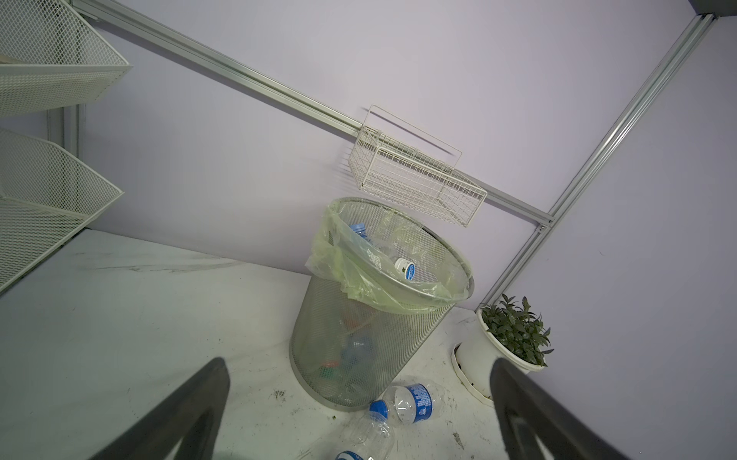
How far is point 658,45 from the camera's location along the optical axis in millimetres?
647

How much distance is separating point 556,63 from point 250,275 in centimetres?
86.7

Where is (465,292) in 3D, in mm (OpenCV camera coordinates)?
(147, 88, 369)

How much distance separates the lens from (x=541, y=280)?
2.750 feet

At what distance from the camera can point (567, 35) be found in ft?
1.924

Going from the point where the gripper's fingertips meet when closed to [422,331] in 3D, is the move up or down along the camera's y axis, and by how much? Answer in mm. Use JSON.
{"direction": "down", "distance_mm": 92}

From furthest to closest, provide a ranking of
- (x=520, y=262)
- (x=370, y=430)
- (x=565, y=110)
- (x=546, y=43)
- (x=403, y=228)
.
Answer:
(x=520, y=262) > (x=565, y=110) > (x=546, y=43) > (x=403, y=228) > (x=370, y=430)

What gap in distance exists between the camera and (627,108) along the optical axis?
0.710m

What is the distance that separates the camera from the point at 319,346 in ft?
1.383

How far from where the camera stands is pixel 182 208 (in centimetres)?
58.6

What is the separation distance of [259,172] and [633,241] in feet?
3.091

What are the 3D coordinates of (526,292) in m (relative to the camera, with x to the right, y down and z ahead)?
(0.555, 0.209, 0.873)

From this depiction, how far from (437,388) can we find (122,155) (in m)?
0.804

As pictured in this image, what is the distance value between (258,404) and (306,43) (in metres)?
0.595

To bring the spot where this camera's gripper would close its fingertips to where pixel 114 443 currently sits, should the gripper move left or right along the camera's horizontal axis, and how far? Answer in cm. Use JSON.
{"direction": "left", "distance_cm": 5.6}

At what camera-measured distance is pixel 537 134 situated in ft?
2.270

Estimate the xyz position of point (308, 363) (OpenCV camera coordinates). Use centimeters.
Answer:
(-9.0, 22.1, 44.5)

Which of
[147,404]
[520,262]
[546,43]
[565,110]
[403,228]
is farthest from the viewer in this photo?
[520,262]

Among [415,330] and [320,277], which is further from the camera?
[320,277]

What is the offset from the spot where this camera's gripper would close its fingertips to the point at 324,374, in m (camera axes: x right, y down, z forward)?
(-0.060, 0.180, 0.337)

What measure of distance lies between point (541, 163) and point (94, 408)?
3.347 ft

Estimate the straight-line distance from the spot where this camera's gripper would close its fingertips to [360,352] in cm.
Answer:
32.3

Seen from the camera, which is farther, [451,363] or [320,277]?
[451,363]

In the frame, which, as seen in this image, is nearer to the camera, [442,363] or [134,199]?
[134,199]

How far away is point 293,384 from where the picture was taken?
45.5 centimetres

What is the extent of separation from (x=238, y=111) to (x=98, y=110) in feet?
0.788

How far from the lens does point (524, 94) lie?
629mm
